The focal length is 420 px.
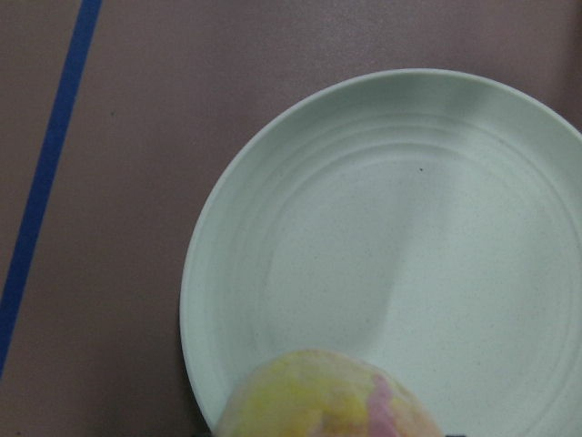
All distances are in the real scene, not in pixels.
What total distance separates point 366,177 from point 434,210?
0.040 metres

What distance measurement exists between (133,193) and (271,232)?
0.074 metres

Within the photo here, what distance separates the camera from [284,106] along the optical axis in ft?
0.717

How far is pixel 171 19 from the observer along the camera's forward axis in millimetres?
214

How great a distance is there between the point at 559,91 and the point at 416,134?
0.088m

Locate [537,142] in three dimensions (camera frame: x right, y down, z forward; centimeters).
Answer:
(12.5, -3.8, 21.2)

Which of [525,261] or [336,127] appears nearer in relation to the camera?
[336,127]

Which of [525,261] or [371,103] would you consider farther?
[525,261]

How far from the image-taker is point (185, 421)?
219 millimetres

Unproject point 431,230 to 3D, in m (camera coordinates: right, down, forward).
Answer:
(0.074, 0.007, 0.220)

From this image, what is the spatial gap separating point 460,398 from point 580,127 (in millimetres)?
161

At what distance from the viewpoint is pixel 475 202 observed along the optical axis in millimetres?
221

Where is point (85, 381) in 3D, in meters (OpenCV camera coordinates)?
(-0.106, 0.085, 0.215)

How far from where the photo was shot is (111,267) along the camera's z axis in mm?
215

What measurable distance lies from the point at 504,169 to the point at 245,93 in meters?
0.141

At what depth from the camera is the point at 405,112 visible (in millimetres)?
206

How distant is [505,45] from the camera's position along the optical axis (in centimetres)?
22.6

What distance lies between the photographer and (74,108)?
0.211 meters

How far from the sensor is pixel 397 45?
0.729 feet

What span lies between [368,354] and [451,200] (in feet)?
0.300
